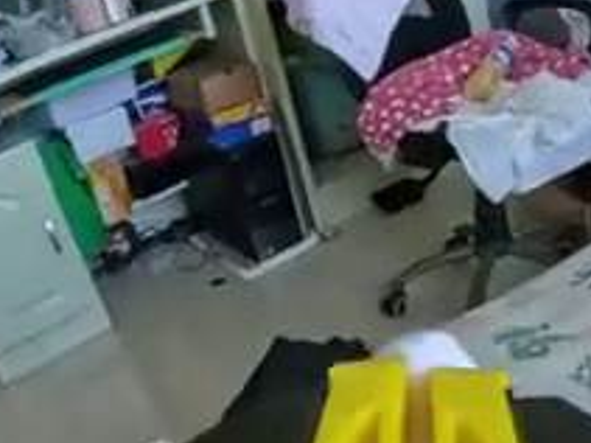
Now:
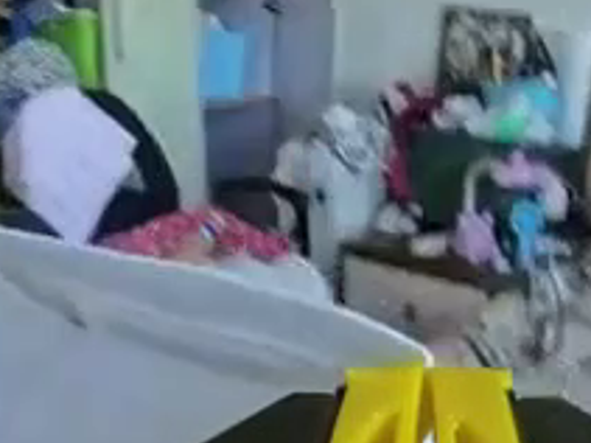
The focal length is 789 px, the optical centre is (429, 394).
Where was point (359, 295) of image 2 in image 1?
out of view
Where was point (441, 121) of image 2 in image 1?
out of view
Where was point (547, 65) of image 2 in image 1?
out of view
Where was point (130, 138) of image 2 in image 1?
out of view
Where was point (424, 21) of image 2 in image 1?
out of view
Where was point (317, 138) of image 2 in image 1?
out of view
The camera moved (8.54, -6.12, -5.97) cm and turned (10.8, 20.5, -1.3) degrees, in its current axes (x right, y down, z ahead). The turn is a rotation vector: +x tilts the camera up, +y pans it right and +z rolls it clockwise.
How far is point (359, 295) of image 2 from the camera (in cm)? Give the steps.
Same point in image 1: out of view, so can't triangulate
Depth by eye ~ 224.7 cm
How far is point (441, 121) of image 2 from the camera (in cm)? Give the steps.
Same point in image 1: out of view, so can't triangulate
Depth by eye ~ 217.5 cm
